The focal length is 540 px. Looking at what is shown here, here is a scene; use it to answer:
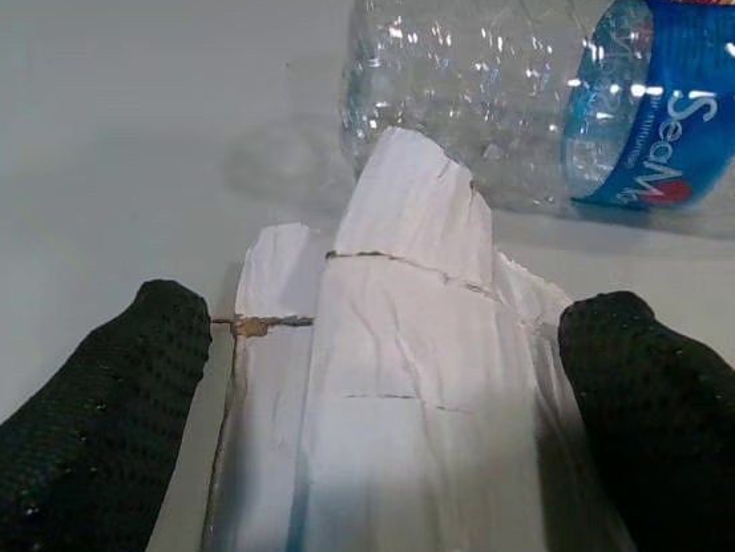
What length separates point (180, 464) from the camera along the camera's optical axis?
0.092 meters

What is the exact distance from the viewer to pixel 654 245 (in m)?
0.139

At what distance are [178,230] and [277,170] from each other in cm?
3.3

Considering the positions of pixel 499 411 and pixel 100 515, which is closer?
pixel 100 515

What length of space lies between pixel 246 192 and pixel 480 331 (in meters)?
0.081

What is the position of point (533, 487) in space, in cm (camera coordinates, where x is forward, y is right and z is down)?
(8.1, 2.5, 3.1)

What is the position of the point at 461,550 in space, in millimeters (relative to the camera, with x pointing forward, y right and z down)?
(67, 12, 34)

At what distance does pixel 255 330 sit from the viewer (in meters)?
0.100

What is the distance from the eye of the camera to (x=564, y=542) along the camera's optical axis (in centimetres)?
8.0

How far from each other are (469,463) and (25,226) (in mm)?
119

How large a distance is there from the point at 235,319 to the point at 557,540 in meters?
0.066

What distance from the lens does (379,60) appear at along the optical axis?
0.122 m

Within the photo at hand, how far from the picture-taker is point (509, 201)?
0.463 feet

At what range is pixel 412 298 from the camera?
3.44 inches

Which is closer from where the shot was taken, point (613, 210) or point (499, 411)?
point (499, 411)

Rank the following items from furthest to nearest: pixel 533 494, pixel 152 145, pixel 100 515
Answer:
1. pixel 152 145
2. pixel 533 494
3. pixel 100 515

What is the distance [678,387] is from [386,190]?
0.182 ft

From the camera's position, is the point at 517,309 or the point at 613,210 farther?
the point at 613,210

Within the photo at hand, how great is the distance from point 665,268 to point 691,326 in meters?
0.017

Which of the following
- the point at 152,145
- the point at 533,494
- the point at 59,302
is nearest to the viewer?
the point at 533,494

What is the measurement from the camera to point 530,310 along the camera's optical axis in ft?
0.349

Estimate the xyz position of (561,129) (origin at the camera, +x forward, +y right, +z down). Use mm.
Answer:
(122, 44, -33)

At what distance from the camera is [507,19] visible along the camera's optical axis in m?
0.122
